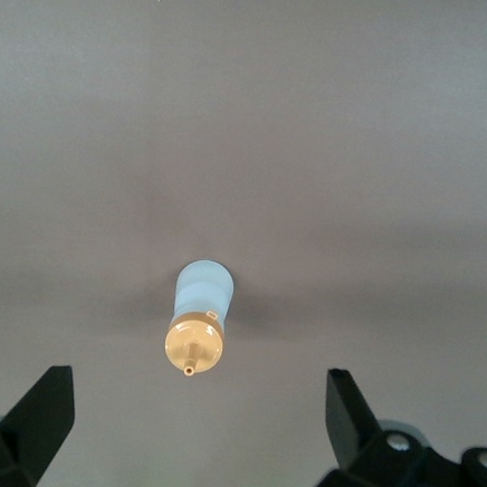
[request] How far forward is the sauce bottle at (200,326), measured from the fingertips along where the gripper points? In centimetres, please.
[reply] About 22.2cm
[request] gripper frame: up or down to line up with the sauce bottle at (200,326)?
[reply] Down
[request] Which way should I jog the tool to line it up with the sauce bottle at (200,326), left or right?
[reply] Left
